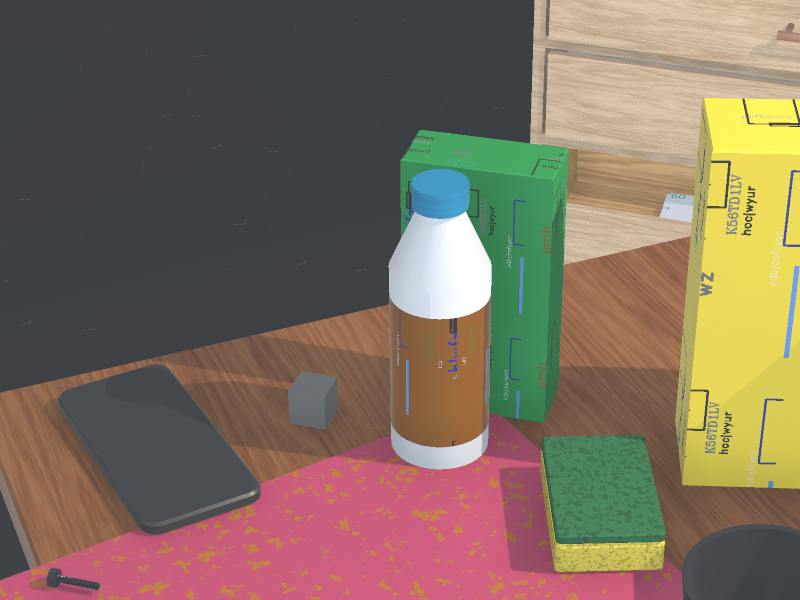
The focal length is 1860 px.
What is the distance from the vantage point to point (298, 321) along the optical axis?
244.4 cm

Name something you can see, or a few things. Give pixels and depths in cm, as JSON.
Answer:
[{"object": "phone", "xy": [158, 449], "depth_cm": 102.4}, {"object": "block", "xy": [313, 400], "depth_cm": 104.7}]

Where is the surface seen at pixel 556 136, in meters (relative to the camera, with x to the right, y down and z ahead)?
(0.192, -0.201, 2.278)

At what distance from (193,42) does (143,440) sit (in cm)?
224.9

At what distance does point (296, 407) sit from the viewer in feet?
3.456

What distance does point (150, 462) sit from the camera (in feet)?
3.327

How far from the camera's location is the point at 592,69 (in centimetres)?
221.6

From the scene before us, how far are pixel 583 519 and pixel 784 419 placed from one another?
0.414 ft

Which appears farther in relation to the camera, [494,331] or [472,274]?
[494,331]

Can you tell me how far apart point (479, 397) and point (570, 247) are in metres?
1.206

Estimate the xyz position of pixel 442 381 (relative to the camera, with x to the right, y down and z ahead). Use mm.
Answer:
(23, 43, 989)

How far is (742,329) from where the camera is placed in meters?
0.953

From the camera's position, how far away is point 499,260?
3.313 ft

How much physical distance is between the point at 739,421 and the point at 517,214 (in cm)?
16.1

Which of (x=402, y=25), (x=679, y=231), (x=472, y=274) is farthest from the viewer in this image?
(x=402, y=25)

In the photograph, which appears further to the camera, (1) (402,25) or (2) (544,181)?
(1) (402,25)

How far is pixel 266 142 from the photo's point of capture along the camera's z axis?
2884 mm

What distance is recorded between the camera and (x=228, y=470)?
1007 millimetres
